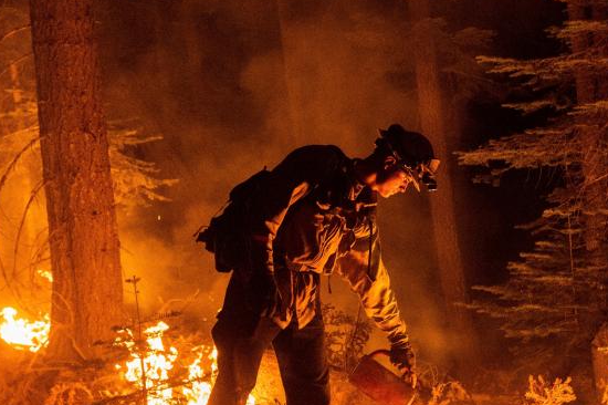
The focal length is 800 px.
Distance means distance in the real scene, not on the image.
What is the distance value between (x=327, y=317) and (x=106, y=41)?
1364 cm

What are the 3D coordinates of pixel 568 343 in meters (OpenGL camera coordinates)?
(3.25, -1.73, -9.54)

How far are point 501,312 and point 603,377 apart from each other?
151cm

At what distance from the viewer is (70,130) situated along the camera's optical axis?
783 centimetres

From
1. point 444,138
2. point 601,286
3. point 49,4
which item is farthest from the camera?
point 444,138

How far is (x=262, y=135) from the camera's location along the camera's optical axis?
21.2 meters

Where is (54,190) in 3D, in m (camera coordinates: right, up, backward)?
(-2.36, 0.11, -7.84)

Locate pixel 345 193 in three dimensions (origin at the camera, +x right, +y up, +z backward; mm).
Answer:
(261, 57, -4907)

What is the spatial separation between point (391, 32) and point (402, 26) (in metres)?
0.28

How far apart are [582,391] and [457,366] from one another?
13.8 feet

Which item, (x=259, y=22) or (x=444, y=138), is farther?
(x=259, y=22)

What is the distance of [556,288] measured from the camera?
9.66m

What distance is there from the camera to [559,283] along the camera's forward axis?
9.54 meters

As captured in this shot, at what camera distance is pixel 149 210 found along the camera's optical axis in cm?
2080

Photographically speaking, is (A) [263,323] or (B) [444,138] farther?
(B) [444,138]

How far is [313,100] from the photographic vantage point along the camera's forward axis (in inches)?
728

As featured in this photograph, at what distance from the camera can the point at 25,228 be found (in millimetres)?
15605

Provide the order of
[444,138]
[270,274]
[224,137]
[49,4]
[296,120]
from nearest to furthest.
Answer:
[270,274] < [49,4] < [444,138] < [296,120] < [224,137]

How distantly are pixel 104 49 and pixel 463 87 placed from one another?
28.5 feet

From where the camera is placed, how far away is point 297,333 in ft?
16.8

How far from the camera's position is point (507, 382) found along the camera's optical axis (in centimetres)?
1224

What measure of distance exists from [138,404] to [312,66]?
12935 millimetres

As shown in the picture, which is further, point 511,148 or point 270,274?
point 511,148
